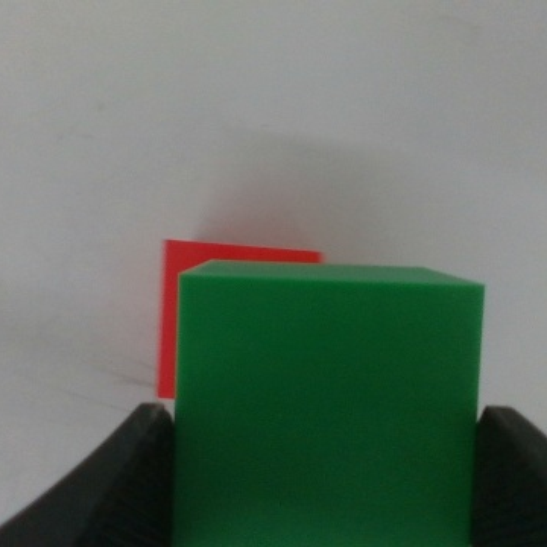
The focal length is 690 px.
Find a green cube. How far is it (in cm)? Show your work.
Position in the image: (328, 401)
Endpoints: (177, 402), (476, 412)
Size in pixels = √((476 - 177)² + (412 - 402)²) = 299 px
Actual size ≈ 5.0 cm
Distance = focal length × actual size / size in pixels = 690 × 5.0 / 299 = 11.5 cm
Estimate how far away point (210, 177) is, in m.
0.27
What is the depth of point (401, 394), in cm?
11.5
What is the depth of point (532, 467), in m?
0.09
